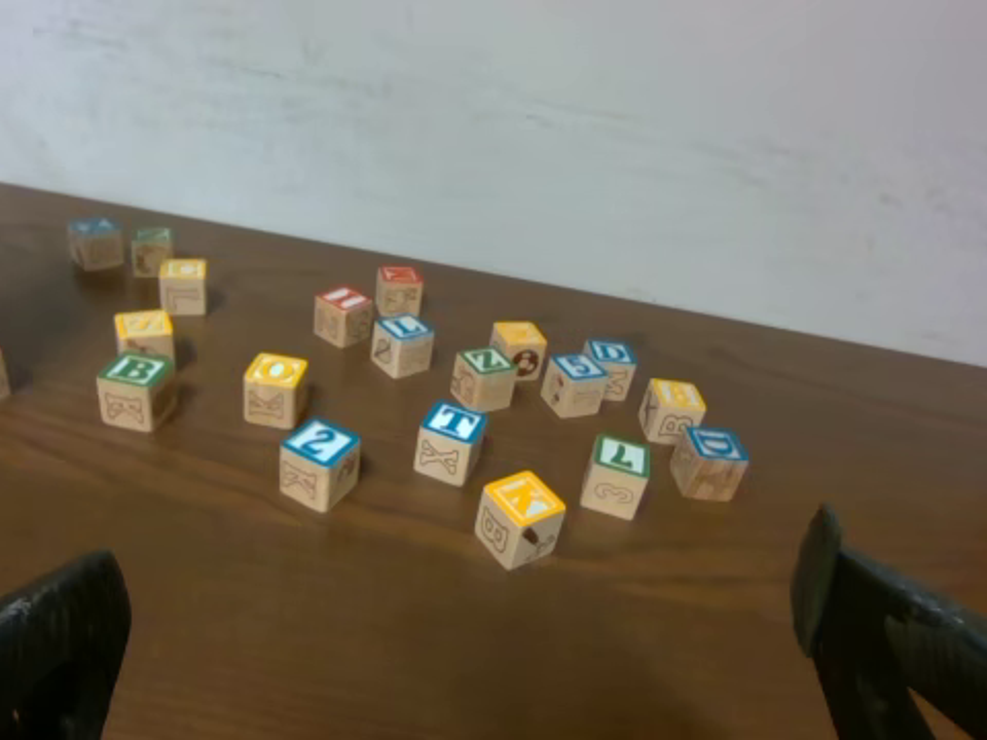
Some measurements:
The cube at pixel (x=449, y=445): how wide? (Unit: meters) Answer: 0.031
